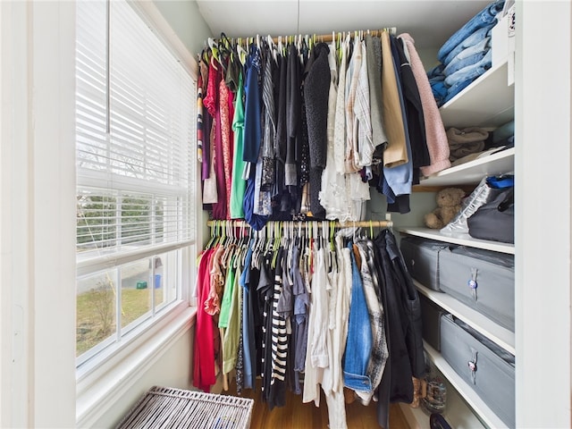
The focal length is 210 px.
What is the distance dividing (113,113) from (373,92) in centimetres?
109

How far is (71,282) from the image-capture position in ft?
1.56

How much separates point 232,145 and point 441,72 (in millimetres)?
1223

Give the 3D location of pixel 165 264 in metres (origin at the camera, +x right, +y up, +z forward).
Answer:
(-0.68, -0.28, 1.19)

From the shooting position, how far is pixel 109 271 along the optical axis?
2.66 feet

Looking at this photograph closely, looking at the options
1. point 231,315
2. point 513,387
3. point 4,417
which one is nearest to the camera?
point 4,417

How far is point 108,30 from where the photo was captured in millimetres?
746

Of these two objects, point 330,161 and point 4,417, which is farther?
point 330,161

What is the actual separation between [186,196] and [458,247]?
143 centimetres

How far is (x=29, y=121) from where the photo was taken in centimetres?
39

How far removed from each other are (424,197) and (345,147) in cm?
87

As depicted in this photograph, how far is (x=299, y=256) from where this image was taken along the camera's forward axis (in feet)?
3.93

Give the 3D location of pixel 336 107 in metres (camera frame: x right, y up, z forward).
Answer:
(0.26, 0.55, 1.07)

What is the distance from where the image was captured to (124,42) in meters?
0.82

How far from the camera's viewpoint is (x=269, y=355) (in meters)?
1.15

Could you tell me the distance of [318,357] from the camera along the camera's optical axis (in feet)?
3.53

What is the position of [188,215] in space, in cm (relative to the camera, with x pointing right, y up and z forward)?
(-57, -1, 122)

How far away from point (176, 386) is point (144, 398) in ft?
0.92

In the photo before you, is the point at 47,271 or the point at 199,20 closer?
the point at 47,271

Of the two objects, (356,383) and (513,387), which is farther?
(356,383)

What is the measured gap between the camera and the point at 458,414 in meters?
1.12

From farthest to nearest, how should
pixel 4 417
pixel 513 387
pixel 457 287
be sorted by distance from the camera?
pixel 457 287
pixel 513 387
pixel 4 417

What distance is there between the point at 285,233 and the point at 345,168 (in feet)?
1.68
